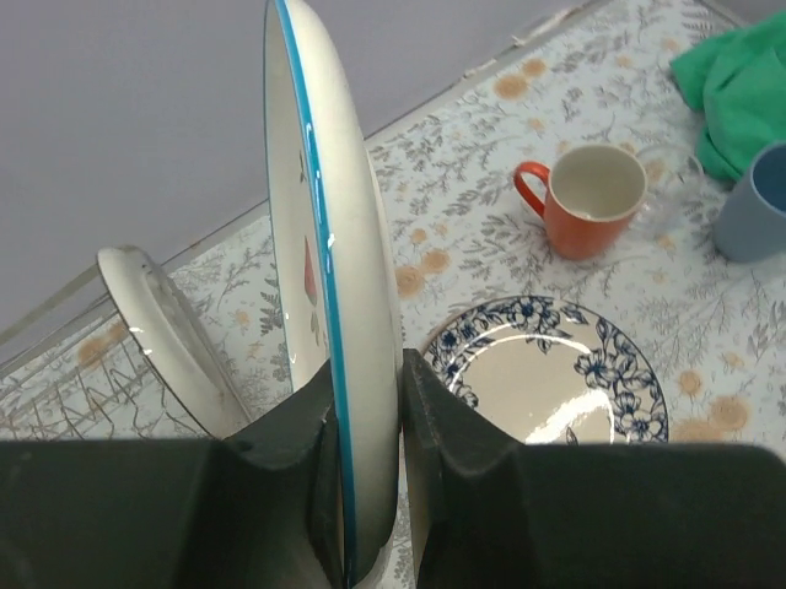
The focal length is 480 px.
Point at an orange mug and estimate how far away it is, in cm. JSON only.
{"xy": [596, 184], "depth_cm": 45.7}
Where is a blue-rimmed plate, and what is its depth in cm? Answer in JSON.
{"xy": [547, 368], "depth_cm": 43.8}
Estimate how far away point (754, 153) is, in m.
0.462
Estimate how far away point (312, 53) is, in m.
0.107
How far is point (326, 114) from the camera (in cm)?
10.1
